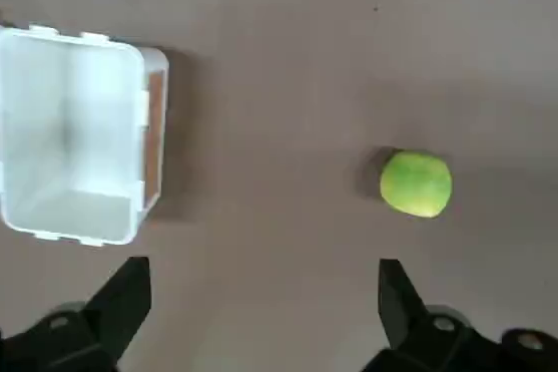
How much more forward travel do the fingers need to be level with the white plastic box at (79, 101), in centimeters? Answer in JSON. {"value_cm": 34.2}
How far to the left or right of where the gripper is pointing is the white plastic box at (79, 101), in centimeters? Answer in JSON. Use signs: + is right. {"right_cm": -26.2}
